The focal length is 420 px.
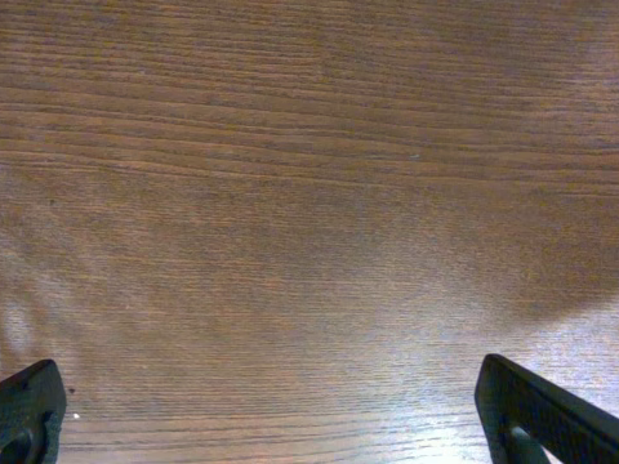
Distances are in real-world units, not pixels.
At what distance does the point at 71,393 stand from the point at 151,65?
0.183 m

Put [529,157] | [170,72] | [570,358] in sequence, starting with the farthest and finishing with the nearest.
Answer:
[570,358] → [529,157] → [170,72]

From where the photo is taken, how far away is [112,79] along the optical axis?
0.635 ft

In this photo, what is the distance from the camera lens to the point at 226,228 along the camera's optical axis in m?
0.216

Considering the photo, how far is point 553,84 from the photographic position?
0.734 ft

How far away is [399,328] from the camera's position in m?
0.241

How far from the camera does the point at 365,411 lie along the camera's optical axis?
0.250m

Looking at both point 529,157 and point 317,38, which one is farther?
point 529,157

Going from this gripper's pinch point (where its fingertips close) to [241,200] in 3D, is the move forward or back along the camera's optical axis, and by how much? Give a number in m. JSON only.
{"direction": "forward", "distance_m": 0.119}

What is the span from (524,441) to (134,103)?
199 mm

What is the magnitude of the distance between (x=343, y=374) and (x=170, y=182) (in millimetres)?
144

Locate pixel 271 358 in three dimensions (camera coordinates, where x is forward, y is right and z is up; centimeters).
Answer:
(23.5, -2.2, -7.2)

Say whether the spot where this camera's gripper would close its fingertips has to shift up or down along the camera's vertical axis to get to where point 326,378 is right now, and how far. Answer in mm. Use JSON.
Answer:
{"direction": "down", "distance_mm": 50}

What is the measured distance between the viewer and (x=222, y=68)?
0.200 m

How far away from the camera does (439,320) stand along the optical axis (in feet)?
0.799

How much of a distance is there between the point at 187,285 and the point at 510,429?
0.170 meters

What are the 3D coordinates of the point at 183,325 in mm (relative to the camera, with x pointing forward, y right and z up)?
(224, -69, -51)

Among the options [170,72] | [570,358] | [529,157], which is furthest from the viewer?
[570,358]

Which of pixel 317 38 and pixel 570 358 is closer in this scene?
pixel 317 38

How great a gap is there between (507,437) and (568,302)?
19.6 cm

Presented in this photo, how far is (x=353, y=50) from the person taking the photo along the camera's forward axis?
0.678 ft

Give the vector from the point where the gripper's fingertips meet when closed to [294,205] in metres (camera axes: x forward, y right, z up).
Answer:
(0.124, 0.001, 0.048)

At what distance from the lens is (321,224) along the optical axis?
0.730 ft

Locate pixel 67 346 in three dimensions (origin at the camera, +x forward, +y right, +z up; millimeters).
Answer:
(217, -132, -63)

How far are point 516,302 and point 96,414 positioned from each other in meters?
0.248

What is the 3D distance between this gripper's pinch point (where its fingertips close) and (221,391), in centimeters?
15.7

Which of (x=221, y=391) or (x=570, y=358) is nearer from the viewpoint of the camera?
(x=221, y=391)
